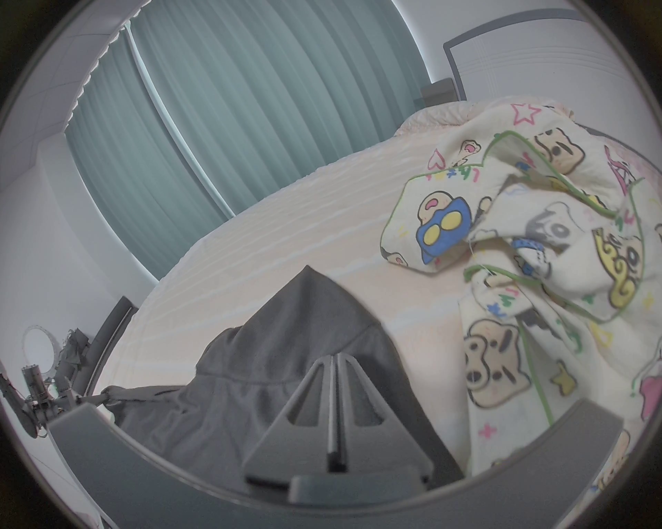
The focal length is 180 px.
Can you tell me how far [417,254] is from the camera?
0.121 meters

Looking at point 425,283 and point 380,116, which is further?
point 380,116

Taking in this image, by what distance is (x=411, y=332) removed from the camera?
0.362 feet

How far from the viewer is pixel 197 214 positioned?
1.290 meters

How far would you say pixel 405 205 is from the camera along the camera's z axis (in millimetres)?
135

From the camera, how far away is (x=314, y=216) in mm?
351

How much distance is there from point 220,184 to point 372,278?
1.490 m

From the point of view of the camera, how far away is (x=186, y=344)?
8.64 inches

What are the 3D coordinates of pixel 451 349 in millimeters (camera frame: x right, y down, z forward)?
(73, 51, 90)

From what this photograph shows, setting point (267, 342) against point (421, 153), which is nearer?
point (267, 342)

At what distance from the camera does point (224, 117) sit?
88.9cm

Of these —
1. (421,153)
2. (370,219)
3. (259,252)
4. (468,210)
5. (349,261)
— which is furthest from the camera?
(421,153)

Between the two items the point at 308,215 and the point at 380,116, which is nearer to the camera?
the point at 308,215

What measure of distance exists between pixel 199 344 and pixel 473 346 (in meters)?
0.304

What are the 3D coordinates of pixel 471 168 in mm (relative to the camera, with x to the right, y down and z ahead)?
(95, -66, 92)

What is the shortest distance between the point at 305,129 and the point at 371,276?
126.7 centimetres

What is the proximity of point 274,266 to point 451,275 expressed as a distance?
23.0cm

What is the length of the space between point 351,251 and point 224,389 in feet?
0.605

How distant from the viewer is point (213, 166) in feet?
3.545

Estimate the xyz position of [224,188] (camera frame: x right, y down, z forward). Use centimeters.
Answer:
(-82.3, -58.9, 119.9)

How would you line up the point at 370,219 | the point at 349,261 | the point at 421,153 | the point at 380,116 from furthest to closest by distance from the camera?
1. the point at 380,116
2. the point at 421,153
3. the point at 370,219
4. the point at 349,261

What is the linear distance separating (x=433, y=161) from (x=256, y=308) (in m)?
0.260

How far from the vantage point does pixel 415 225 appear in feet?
0.403
